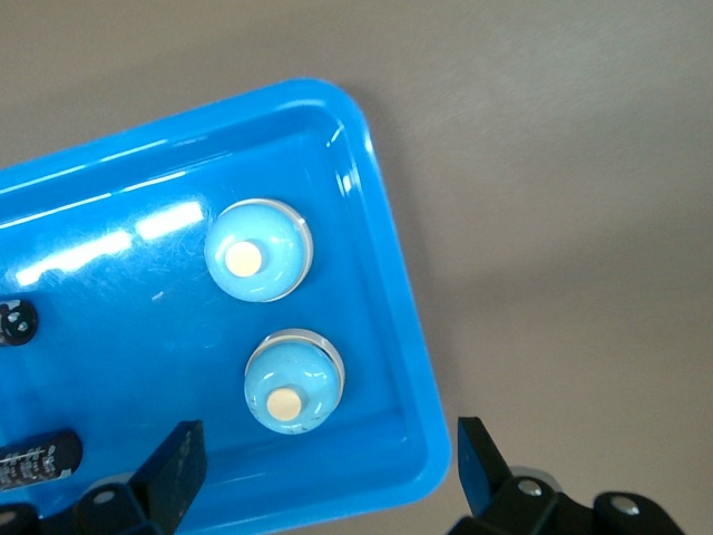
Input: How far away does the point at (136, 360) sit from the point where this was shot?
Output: 295 millimetres
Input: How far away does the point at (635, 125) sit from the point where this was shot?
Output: 255 millimetres
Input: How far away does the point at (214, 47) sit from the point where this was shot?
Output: 259 millimetres
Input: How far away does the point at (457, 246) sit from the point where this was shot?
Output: 272 millimetres
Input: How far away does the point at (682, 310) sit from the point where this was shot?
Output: 273 millimetres
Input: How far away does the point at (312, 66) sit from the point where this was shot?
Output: 258 millimetres
